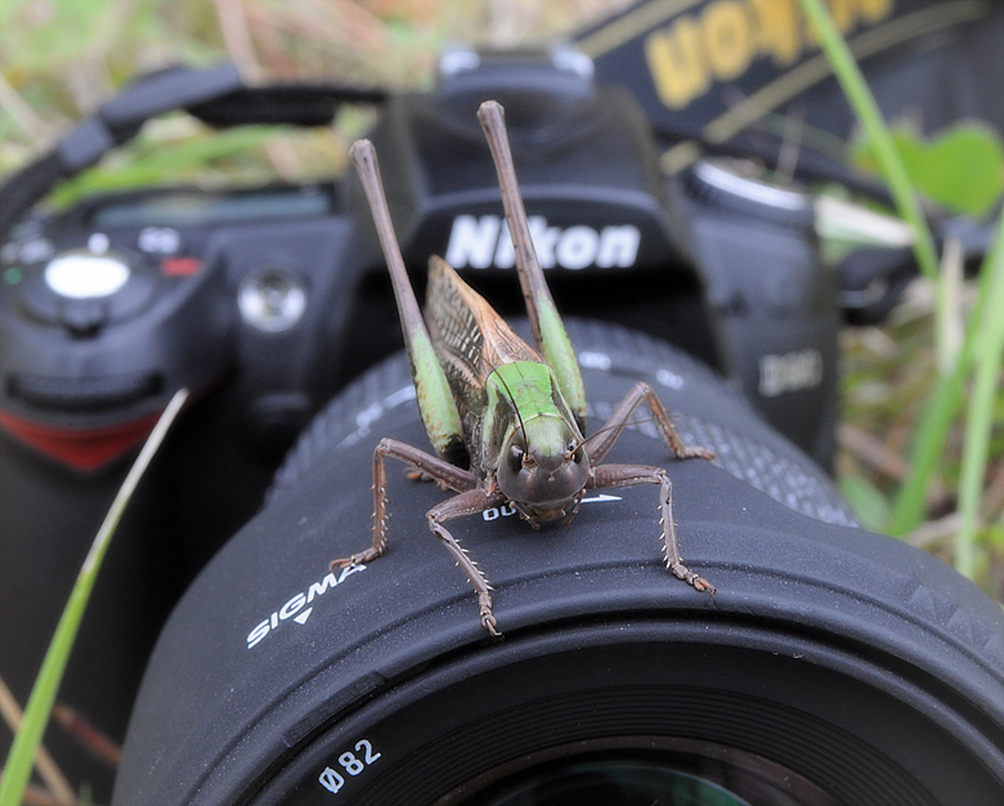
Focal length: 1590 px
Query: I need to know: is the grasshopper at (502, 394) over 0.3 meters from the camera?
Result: nope
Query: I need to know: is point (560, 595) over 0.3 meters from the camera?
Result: nope
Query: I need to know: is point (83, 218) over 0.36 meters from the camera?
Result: nope
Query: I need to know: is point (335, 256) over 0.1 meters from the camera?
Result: yep
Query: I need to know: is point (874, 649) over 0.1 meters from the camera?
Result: yep
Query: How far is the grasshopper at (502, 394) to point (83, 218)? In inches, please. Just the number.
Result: 4.1
